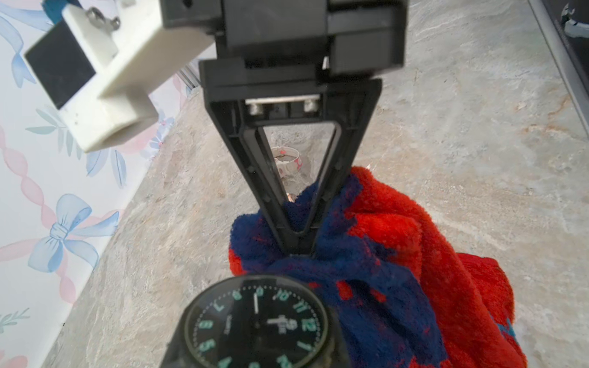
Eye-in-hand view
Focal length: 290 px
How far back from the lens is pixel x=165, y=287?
39.7 centimetres
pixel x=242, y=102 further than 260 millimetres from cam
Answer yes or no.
no
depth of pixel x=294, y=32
7.6 centimetres
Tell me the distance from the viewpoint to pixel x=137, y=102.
12.9 centimetres
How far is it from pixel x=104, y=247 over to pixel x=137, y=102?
56.9 centimetres
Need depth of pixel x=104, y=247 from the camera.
56.9 centimetres
